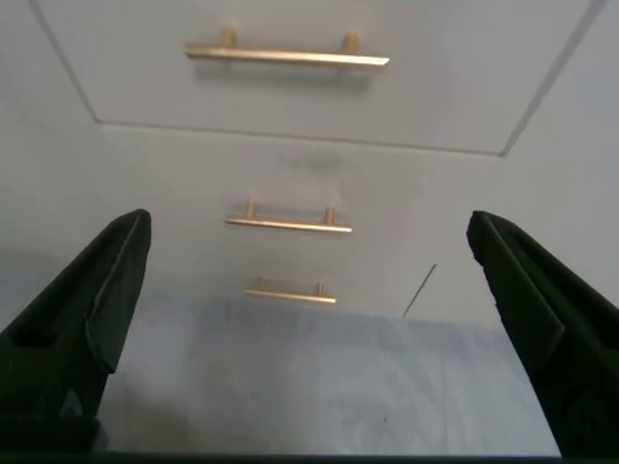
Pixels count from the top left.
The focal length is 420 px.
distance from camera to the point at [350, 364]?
I'd say 82.5 cm.

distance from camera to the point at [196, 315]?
I'd say 85.6 cm.

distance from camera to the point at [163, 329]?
I'd say 84.3 cm.

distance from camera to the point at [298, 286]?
I'd say 76.5 cm.

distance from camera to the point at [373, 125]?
I'd say 40.4 cm.

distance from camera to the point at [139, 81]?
I'd say 36.8 cm.

